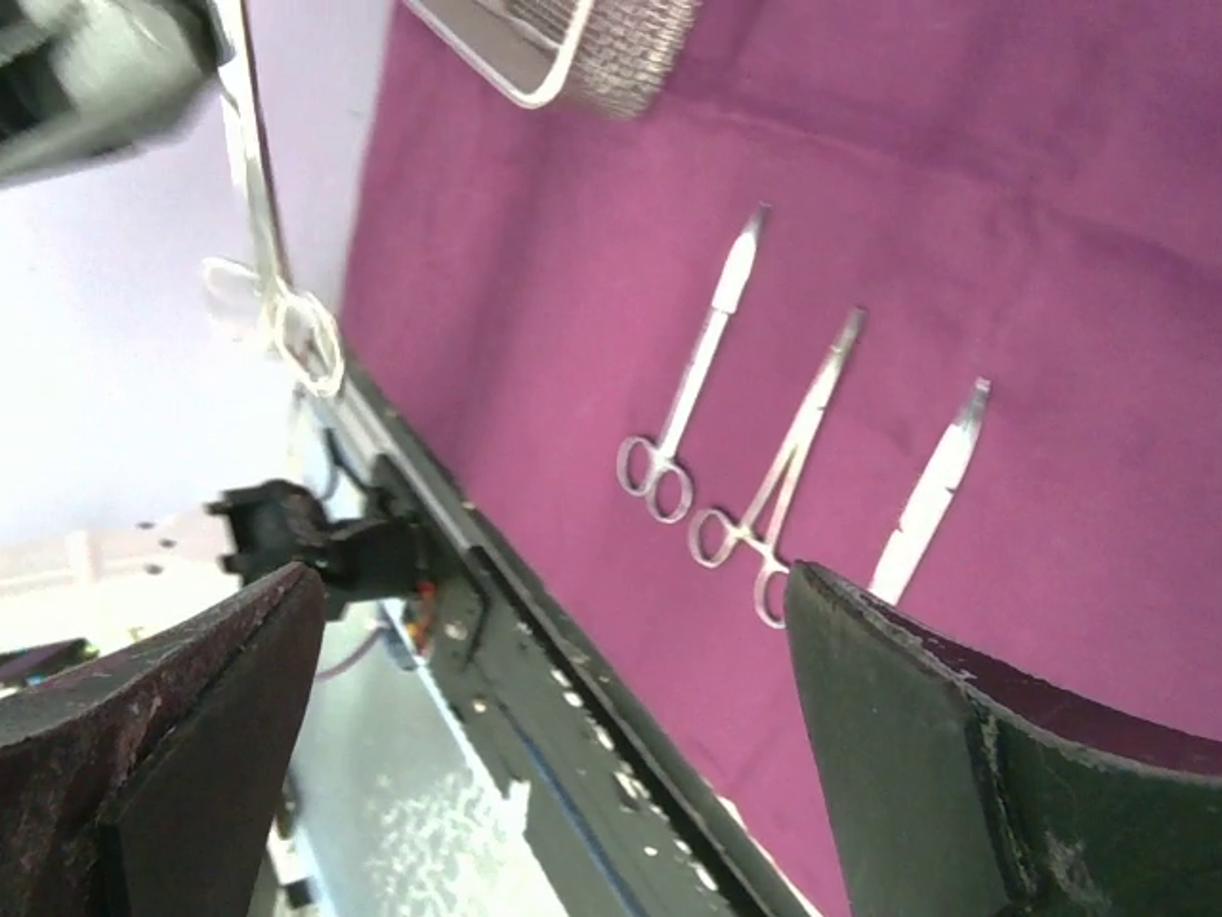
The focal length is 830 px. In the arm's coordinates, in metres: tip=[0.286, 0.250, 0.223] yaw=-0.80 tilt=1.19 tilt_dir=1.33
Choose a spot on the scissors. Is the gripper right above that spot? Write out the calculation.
Scissors: pixel (713, 549)
Where the gripper would land: (1054, 542)
Gap right in the image ~ -0.156 m
Gap up in the image ~ -0.010 m
Image right, in the arm's axes = (cos(yaw), sin(yaw)) = (cos(-0.80), sin(-0.80)) = (0.697, -0.717)
Image up, in the arm's axes = (-sin(yaw), cos(yaw)) = (0.717, 0.697)
Move = gap right * image right + gap up * image up = -0.156 * (0.697, -0.717) + (-0.010) * (0.717, 0.697) = (-0.116, 0.105) m
Goal = tip + move = (0.286, 0.250) + (-0.116, 0.105) = (0.170, 0.355) m
Length of the move = sqrt((-0.116)**2 + 0.105**2) = 0.156 m
Lined up (within 0.02 m)? 0.156 >= 0.02, so no
